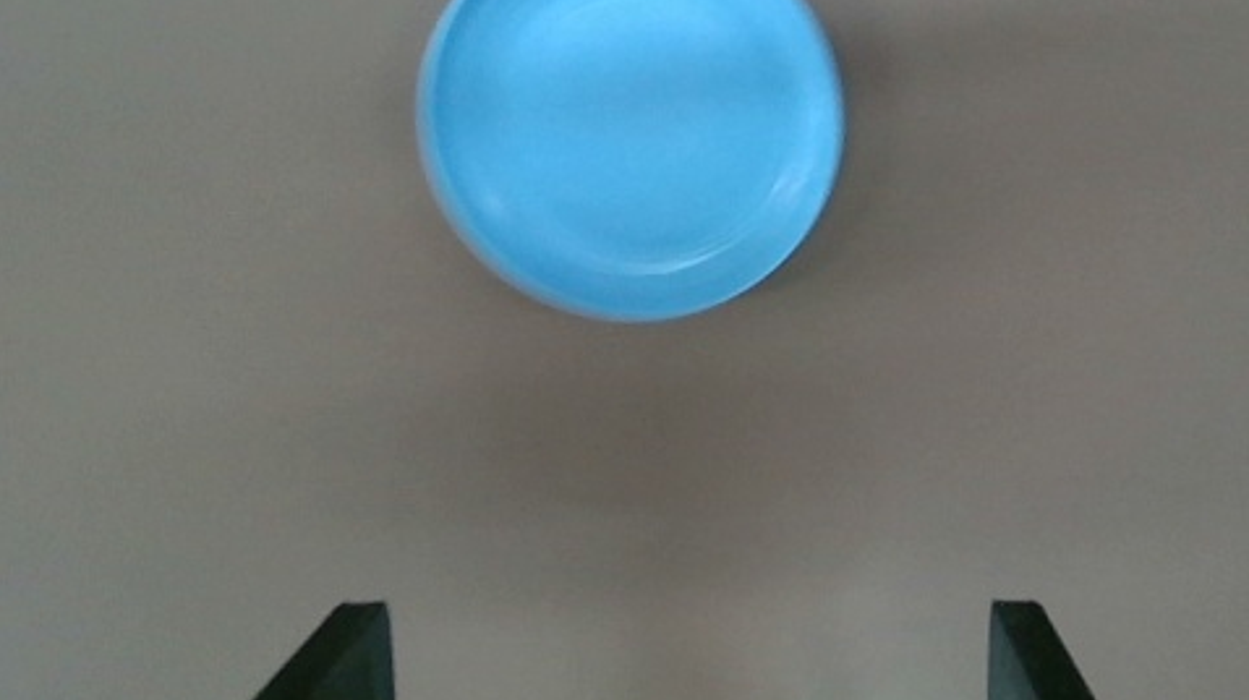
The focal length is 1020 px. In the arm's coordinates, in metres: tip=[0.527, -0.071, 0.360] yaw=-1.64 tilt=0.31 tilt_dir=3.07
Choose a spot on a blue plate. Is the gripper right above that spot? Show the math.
Blue plate: at (631, 97)
Going straight down, the gripper lands at: (734, 86)
Gap right in the image ≈ -0.051 m
Gap up in the image ≈ -0.005 m
Image right, in the arm's axes = (cos(yaw), sin(yaw)) = (cos(-1.64), sin(-1.64)) = (-0.069, -0.998)
Image up, in the arm's axes = (-sin(yaw), cos(yaw)) = (0.998, -0.069)
Move = gap right × image right + gap up × image up = -0.051 × (-0.069, -0.998) + (-0.005) × (0.998, -0.069) = (-0.001, 0.051) m
Goal = tip + move = (0.527, -0.071) + (-0.001, 0.051) = (0.526, -0.020) m
Distance to move = √((-0.001)² + 0.051²) = 0.051 m
Lined up (within 0.02 m)? 0.051 ≥ 0.02, so no
